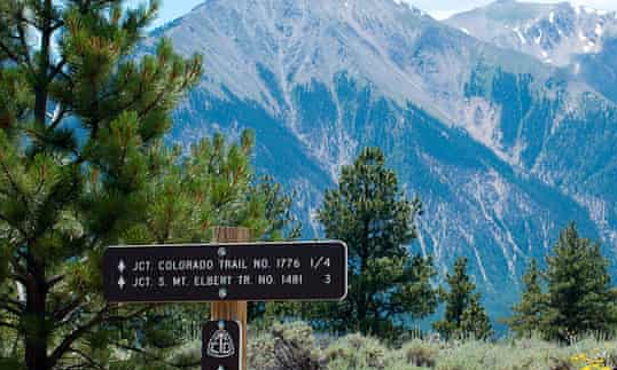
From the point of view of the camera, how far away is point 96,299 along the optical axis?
26.2 feet

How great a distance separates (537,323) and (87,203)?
1437 inches

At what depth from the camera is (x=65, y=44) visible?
845cm

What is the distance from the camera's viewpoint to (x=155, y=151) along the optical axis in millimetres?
8566

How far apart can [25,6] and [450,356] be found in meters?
8.92

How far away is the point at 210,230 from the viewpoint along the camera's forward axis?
7.69 metres

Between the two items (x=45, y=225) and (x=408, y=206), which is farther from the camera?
(x=408, y=206)

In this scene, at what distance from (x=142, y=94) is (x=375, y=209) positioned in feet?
59.1

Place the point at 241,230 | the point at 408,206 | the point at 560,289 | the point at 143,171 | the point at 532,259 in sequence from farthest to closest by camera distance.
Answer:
the point at 532,259, the point at 560,289, the point at 408,206, the point at 143,171, the point at 241,230

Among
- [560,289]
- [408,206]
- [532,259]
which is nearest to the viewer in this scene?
[408,206]

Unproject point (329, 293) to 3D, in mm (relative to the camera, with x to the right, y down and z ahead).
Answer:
(138, 693, 5640)

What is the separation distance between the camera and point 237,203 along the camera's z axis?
8.33 meters

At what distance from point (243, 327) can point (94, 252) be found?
7.48 feet

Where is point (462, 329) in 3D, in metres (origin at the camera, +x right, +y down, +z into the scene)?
(6.50, 6.08, 36.95)

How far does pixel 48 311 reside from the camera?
8671 mm

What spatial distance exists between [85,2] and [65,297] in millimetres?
2918

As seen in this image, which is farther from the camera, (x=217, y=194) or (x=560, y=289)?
(x=560, y=289)

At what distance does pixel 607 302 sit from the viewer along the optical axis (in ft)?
141

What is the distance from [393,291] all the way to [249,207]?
1778 cm

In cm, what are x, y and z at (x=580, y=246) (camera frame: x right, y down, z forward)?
(1285, 294, 4087)

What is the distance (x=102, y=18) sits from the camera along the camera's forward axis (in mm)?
8789

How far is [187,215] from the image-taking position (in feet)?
24.4

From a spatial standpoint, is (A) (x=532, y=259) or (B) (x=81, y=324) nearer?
(B) (x=81, y=324)
